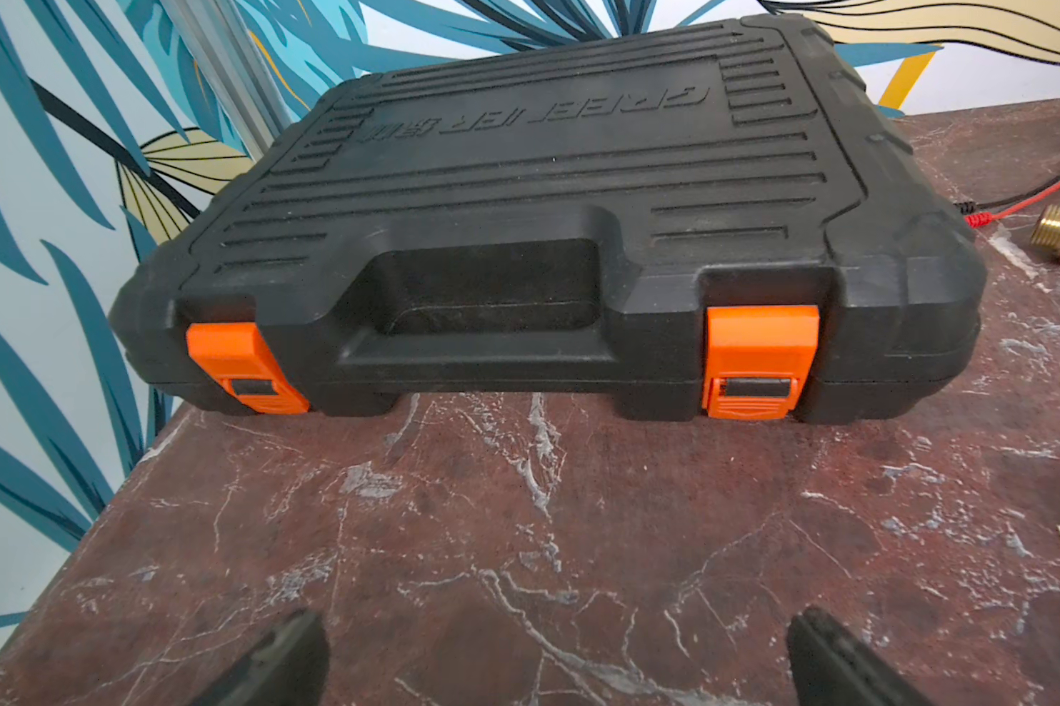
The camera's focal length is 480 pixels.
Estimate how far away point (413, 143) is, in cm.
28.3
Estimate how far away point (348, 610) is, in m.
0.190
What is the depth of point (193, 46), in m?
0.368
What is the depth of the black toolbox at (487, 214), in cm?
22.0
